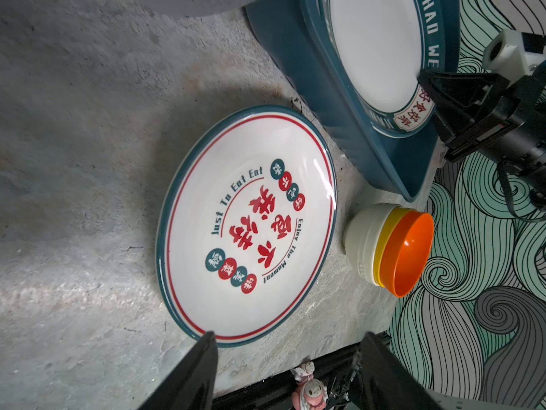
Query: Checking: how far is the spot at x=162, y=65 from my camera right now? Use a full sentence.
Result: Looking through the camera, the spot at x=162, y=65 is about 148 mm away.
Query: how far away is the spot at x=400, y=245 from the camera in this shot
Use a full sentence.
Result: The photo places the spot at x=400, y=245 at a depth of 264 mm.
Query: From where the camera is, is the spot at x=344, y=22 the more distant one compared to the spot at x=388, y=281? Write 1 for yes and 0 for no.
Result: 0
Query: If I drew a straight line from the spot at x=162, y=65 to the spot at x=463, y=36, how long would it be? Use a full sentence.
Result: From the spot at x=162, y=65 to the spot at x=463, y=36 it is 728 mm.
Query: From the camera's point of view, is the spot at x=283, y=46 or the spot at x=531, y=364 farther away? Use a full sentence.
Result: Comparing the spot at x=531, y=364 with the spot at x=283, y=46, the object at greater depth is the spot at x=531, y=364.
Query: Range to the spot at x=463, y=36? Use a full sentence.
Result: Along the camera's viewing axis, the spot at x=463, y=36 is 539 mm out.
Query: what's the real distance the spot at x=388, y=281 to the spot at x=531, y=364
Use a full sentence.
Result: The estimated distance from the spot at x=531, y=364 to the spot at x=388, y=281 is 612 mm.
Query: The spot at x=283, y=46 is how far from the spot at x=400, y=245? Use a full sentence.
Result: The Euclidean distance from the spot at x=400, y=245 to the spot at x=283, y=46 measures 232 mm.
